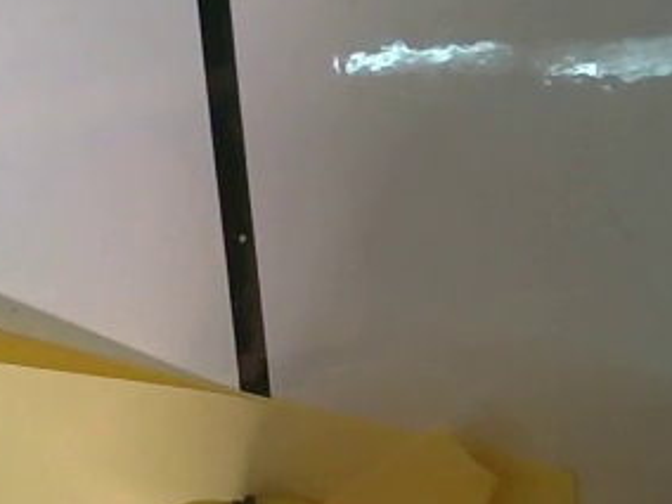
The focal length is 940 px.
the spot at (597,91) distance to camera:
6 cm.
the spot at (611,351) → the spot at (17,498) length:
8 cm.
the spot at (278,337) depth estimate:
9 cm.
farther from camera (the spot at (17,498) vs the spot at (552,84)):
The spot at (17,498).
